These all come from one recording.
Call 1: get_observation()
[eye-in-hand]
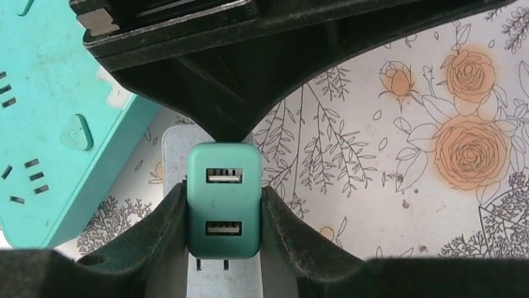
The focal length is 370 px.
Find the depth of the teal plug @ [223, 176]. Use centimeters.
12.6
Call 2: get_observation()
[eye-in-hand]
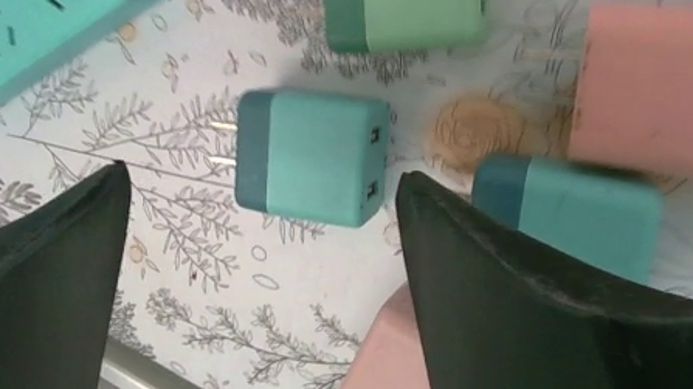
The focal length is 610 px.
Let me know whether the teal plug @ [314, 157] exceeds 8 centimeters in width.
no
